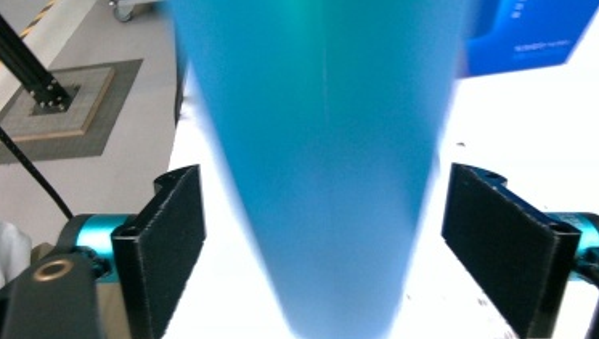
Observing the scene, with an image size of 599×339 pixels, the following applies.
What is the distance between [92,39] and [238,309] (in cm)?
228.1

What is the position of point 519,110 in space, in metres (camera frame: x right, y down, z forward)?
(0.194, -0.053, 0.313)

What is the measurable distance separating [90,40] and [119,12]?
270mm

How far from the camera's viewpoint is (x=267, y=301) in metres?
0.230

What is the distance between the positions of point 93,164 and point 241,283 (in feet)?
4.409

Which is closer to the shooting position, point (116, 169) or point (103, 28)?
point (116, 169)

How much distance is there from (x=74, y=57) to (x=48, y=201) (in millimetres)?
1021

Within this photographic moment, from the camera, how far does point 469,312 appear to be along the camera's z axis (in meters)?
0.215

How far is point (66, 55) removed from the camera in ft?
6.232

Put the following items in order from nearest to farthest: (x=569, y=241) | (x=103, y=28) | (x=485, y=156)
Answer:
(x=569, y=241) → (x=485, y=156) → (x=103, y=28)

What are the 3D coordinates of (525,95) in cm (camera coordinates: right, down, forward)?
(20.6, -6.8, 32.3)

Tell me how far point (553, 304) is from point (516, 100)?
0.306 meters

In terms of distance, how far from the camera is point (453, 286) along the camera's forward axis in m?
0.225

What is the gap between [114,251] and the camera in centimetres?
6.4

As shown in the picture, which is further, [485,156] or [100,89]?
[100,89]

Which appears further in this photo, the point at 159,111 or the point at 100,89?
the point at 100,89

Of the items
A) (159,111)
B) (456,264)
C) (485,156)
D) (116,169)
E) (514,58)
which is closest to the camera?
(456,264)

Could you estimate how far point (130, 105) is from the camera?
154.9 centimetres

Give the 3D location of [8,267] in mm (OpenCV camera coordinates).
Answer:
(-293, 99, 340)

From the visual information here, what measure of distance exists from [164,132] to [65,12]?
1.639 metres

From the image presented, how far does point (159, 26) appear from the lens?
199.2cm

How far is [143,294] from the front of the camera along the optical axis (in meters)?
0.066

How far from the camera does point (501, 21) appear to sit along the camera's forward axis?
0.301m
